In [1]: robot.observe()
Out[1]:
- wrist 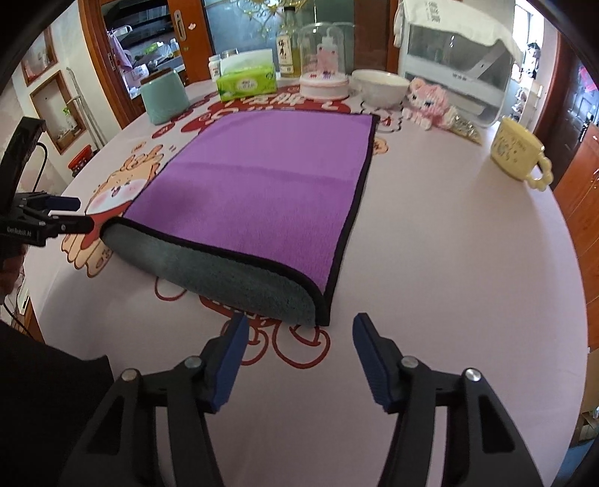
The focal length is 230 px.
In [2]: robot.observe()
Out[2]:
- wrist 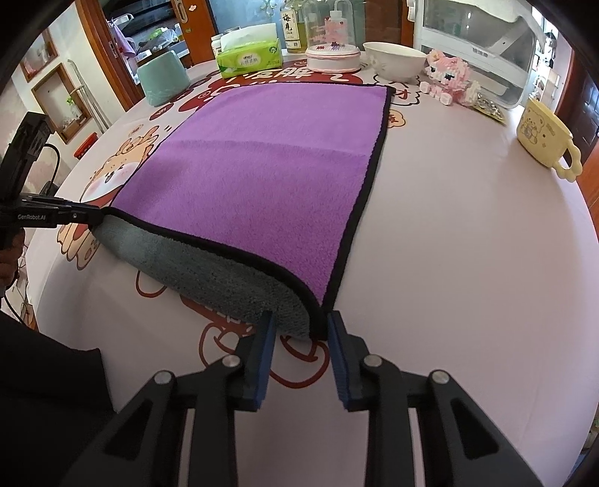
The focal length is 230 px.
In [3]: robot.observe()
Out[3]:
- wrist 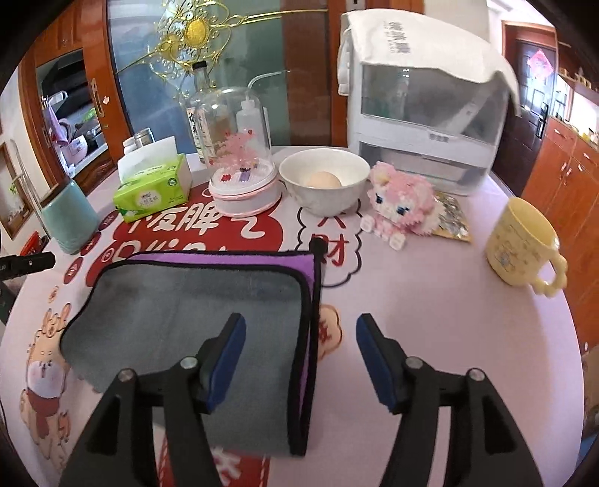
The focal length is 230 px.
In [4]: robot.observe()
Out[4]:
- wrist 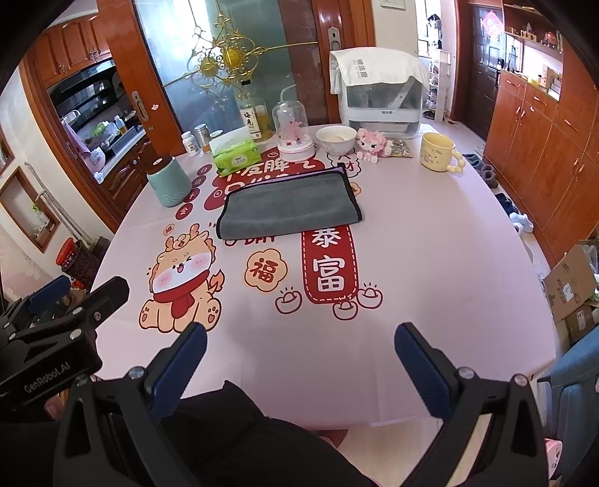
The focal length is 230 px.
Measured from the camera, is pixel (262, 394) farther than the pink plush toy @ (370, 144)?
no
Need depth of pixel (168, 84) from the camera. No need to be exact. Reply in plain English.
From the look of it, pixel (168, 84) is 577 mm from the camera.
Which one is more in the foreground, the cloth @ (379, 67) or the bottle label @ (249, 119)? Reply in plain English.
When the cloth @ (379, 67) and the bottle label @ (249, 119) are compared by distance to the camera, the closer is the cloth.
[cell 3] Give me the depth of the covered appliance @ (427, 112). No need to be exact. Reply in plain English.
Relative to the camera, the covered appliance @ (427, 112) sits at a depth of 239 mm.
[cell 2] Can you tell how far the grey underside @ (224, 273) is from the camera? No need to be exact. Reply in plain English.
In camera coordinates, the grey underside @ (224, 273) has a depth of 134 mm.
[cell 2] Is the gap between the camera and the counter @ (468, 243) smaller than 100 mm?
no
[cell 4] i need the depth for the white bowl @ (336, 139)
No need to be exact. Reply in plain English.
The depth of the white bowl @ (336, 139) is 575 mm.
